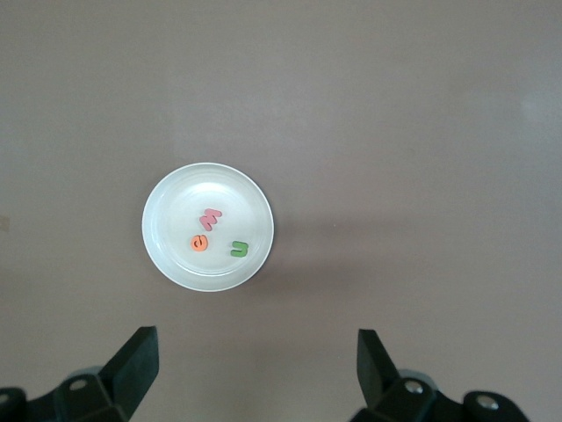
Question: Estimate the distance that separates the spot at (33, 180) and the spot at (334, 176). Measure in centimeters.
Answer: 46.5

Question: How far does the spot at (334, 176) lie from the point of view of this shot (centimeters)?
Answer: 52.8

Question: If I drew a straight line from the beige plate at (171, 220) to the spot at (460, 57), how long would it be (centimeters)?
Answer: 50.5

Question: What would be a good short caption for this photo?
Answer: Colourful letters on a white plate

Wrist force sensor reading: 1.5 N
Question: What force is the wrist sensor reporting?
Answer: The wrist sensor is reporting a force of 1.5 N.

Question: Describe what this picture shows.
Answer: A round white plate holding three small coloured letter shapes sits on a plain greyish surface, with two black gripper parts at the bottom of the view.

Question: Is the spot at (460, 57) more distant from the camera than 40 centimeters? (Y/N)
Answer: Y.

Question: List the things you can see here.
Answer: Plate, three small letter shapes, plain surface, black gripper parts

